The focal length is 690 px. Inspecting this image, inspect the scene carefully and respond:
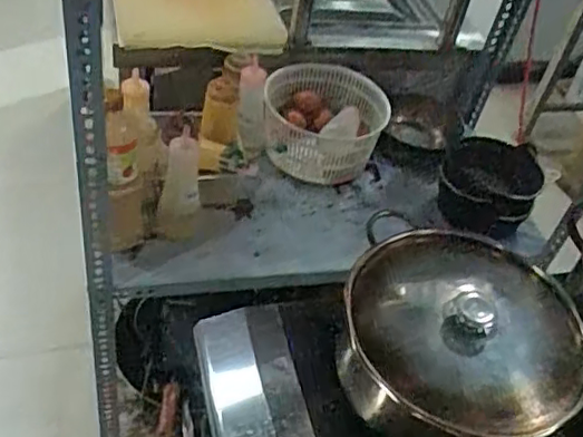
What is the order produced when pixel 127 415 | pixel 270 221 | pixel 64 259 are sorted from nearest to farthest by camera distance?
pixel 270 221 < pixel 127 415 < pixel 64 259

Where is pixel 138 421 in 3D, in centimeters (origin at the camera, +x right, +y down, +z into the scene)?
(-30.2, 40.2, 136.4)

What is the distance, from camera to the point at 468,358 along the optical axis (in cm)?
70.3

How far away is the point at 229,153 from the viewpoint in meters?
1.10

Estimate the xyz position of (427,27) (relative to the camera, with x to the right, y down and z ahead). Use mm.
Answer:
(267, -375, 1341)

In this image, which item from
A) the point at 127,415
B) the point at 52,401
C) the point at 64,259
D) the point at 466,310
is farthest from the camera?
the point at 64,259

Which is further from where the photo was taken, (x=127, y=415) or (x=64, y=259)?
(x=64, y=259)

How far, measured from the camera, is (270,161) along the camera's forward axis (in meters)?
1.17

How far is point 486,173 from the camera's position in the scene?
1.25 metres

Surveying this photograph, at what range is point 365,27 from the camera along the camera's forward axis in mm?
1317

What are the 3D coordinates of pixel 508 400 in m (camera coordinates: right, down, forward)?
(0.217, 0.182, 0.681)

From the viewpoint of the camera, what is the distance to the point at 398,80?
1366 millimetres

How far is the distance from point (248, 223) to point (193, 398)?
1.461ft

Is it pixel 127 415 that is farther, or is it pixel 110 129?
pixel 127 415

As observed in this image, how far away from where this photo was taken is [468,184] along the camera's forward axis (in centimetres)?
124.1

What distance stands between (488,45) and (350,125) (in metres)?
0.32

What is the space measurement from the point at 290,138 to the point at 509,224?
0.42m

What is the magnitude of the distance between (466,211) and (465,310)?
0.54 meters

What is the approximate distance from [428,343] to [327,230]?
498 mm

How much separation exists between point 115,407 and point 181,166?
59.4cm

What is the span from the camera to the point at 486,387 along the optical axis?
0.69 meters

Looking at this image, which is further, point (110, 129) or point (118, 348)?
point (118, 348)

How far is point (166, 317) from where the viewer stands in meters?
1.31
